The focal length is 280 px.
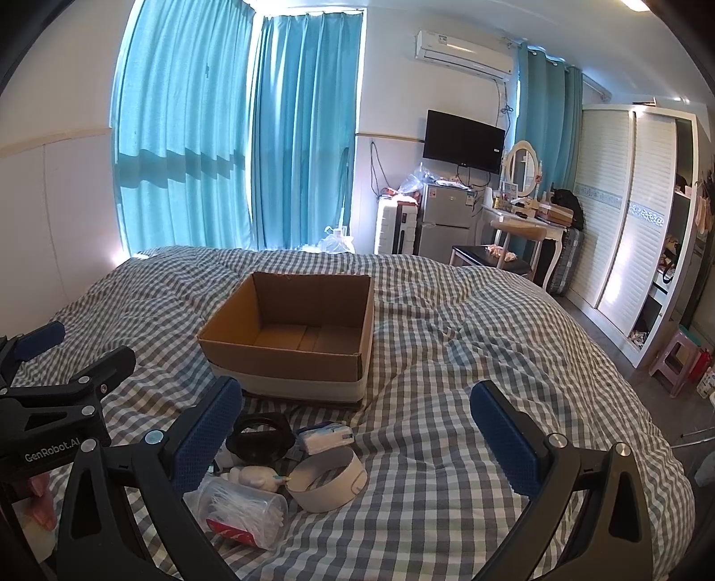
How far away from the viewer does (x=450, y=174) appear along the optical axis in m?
2.116

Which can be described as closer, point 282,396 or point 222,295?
point 282,396

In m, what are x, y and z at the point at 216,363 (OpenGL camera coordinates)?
(-0.191, -0.085, -0.332)

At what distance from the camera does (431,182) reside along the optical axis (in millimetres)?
1942

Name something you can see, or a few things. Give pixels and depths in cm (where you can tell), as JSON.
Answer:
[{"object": "tissue pack", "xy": [324, 436], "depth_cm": 26.3}, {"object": "white ring-shaped band", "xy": [329, 481]}]

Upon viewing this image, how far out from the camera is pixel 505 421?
0.074 m

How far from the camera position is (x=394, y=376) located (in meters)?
0.411

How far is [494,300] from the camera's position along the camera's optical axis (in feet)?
1.986

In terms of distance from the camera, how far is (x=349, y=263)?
748 millimetres

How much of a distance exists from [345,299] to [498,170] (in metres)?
2.345

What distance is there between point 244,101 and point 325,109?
2.298 ft

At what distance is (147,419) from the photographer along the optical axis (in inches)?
9.48

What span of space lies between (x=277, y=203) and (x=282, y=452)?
241.0 centimetres

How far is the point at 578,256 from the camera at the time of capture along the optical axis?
202.3 centimetres

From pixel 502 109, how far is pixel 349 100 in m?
1.399

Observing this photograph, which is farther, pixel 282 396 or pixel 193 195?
pixel 193 195

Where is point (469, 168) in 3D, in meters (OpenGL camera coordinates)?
(0.990, 1.166, -2.091)

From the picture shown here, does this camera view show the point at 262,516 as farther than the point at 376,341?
No
